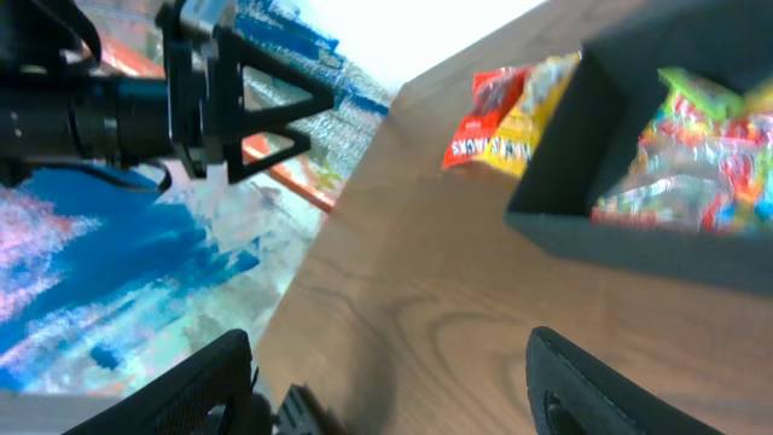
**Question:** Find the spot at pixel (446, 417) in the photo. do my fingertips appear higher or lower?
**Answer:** higher

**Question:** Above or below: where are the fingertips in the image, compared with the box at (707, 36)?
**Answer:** below

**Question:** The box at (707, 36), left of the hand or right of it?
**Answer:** right

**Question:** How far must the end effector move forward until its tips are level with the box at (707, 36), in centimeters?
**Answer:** 24.6

